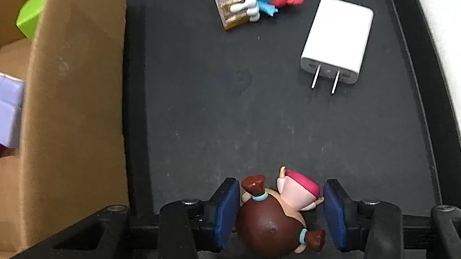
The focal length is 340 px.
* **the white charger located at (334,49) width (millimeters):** 36
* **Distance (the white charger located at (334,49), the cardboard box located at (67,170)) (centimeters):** 16.1
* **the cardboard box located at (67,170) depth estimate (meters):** 0.130
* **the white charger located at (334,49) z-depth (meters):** 0.204
